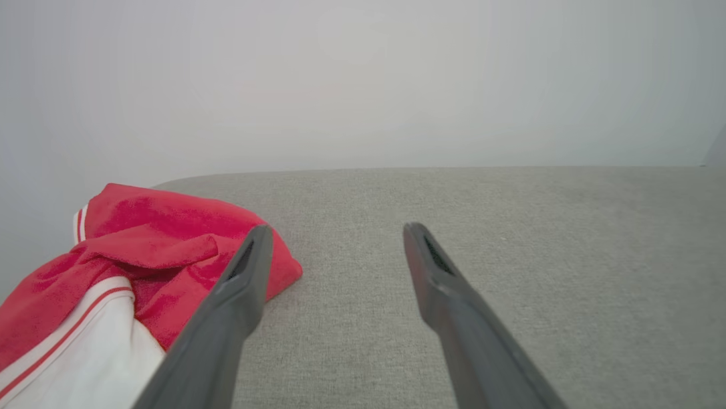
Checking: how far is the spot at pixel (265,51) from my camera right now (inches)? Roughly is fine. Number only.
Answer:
19
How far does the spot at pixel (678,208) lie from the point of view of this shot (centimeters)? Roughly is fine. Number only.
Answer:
36
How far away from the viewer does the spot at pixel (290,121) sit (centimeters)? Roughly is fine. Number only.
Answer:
55
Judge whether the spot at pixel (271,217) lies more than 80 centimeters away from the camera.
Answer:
No
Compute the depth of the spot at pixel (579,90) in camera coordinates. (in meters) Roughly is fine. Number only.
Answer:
0.55
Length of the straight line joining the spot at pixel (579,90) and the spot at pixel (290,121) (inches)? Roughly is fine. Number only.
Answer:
19
